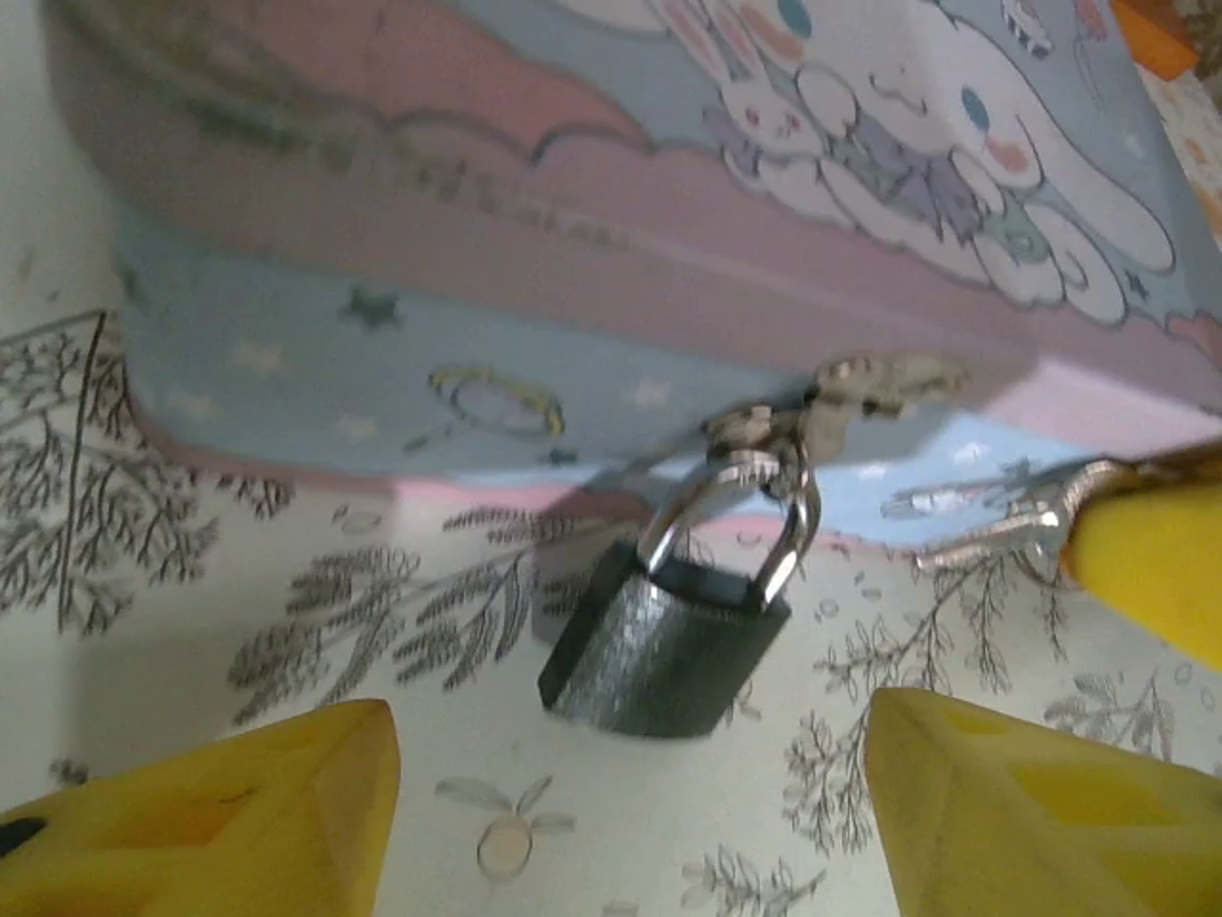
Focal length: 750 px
**Question:** What's the minimum gripper opening that fits around the padlock @ <669, 635>?
**Answer:** 3.0 centimeters

**Question:** Tell me the distance from the camera to the padlock @ <669, 635>.
**Answer:** 11.0 centimeters

**Question:** How long is the padlock @ <669, 635> in reality?
**Answer:** 4.9 centimeters

